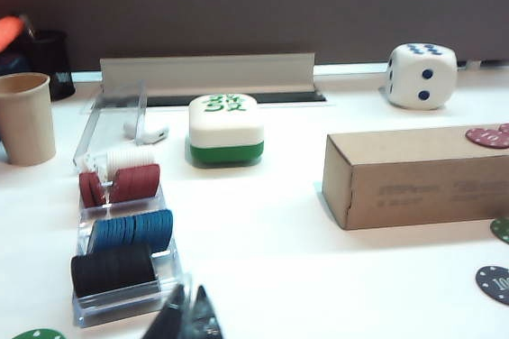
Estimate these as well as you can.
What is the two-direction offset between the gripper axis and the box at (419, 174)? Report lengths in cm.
17.0 right / 11.8 down

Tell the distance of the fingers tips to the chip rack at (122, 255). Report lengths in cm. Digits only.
20.9

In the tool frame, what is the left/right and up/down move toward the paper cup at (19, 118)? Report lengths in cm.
22.6 left / 12.3 down

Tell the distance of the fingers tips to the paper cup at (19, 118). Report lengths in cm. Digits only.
42.8

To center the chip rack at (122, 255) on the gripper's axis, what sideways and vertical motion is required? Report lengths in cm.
6.6 left / 13.3 down

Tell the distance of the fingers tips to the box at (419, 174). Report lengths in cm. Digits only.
30.9

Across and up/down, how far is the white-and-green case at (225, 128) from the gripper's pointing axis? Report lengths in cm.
0.3 right / 12.8 down

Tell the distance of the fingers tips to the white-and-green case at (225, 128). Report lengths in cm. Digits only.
35.5

